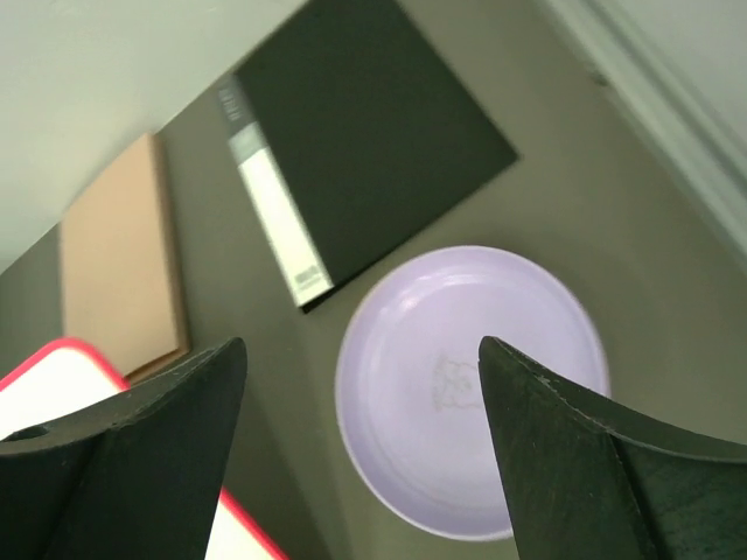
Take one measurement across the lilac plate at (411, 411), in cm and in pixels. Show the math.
True size ≈ 20.3 cm
Edges: (380, 499), (541, 268)
Size in pixels = √((541 − 380)² + (499 − 268)²) = 282 px
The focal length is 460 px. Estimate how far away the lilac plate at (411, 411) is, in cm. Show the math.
Depth = focal length × true size / size in pixels = 460 × 20.3 / 282 = 33.1 cm
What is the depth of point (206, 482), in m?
0.111
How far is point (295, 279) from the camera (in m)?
0.438
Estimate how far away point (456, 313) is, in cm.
36.1
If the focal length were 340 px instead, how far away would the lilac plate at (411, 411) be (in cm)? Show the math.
Depth = focal length × true size / size in pixels = 340 × 20.3 / 282 = 24.5 cm
